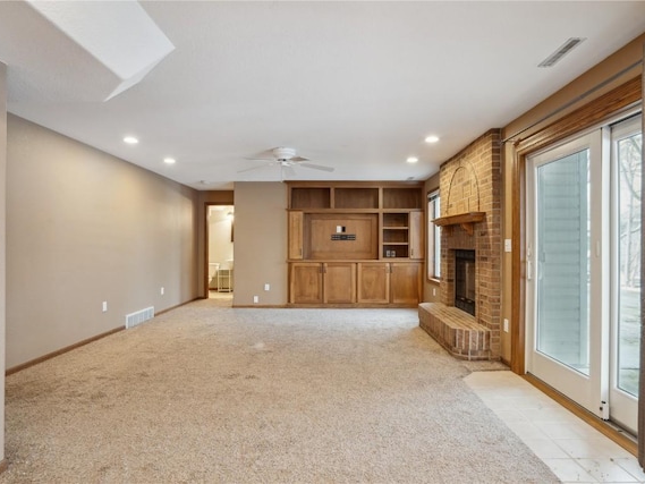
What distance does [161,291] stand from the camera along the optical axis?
20.9 ft

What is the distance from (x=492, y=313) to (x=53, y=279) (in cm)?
449

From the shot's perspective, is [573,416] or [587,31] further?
[573,416]

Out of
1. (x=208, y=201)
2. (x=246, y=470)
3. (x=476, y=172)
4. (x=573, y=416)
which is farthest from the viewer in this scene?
(x=208, y=201)

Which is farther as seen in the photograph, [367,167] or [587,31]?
[367,167]

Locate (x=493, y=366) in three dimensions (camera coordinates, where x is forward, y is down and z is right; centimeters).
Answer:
(360, 119, 164)

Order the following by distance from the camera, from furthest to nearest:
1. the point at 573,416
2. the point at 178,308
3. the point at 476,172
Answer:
1. the point at 178,308
2. the point at 476,172
3. the point at 573,416

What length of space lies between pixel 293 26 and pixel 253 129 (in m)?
1.89

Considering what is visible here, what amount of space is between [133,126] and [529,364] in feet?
14.0

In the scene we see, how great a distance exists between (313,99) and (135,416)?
2.63 metres

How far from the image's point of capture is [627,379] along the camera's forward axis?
232cm

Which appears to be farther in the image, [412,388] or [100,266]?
[100,266]

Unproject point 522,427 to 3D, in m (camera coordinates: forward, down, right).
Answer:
(2.42, 1.20, 1.29)

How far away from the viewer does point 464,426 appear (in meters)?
2.42

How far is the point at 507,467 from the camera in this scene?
1971 millimetres

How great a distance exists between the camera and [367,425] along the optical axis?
244 cm

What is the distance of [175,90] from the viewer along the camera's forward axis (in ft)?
9.19

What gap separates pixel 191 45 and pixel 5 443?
255 cm

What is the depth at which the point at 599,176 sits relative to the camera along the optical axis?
245cm

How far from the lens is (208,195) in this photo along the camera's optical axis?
8058 mm

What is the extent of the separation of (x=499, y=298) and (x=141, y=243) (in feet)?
16.0

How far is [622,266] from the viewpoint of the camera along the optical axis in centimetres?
235

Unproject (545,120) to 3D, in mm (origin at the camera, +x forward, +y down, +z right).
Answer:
(2978, -963, 1773)
